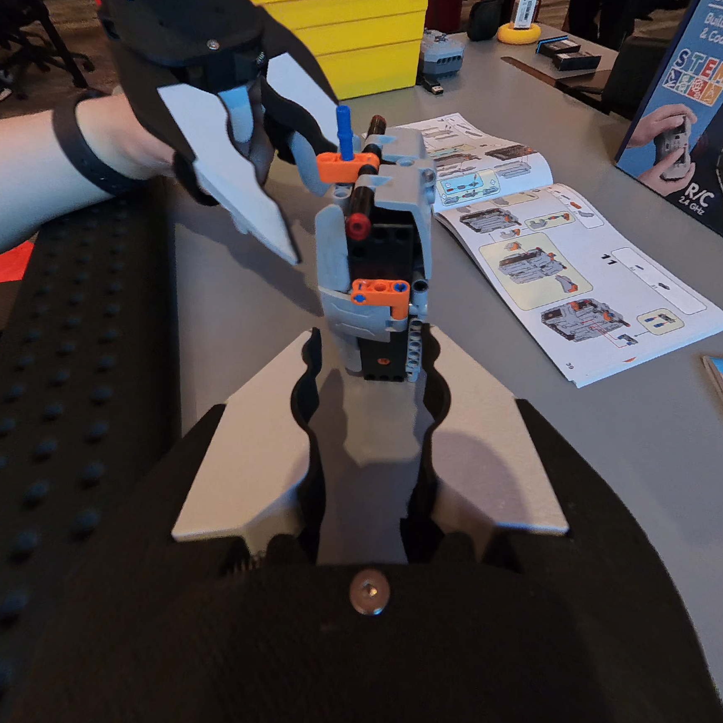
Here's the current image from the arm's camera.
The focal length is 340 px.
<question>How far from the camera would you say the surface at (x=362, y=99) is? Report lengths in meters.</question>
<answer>The depth is 0.448 meters.</answer>
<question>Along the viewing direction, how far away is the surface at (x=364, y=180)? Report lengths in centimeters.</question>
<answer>Estimated at 11.3 centimeters.</answer>
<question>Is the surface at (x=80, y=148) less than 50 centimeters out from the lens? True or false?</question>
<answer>true</answer>
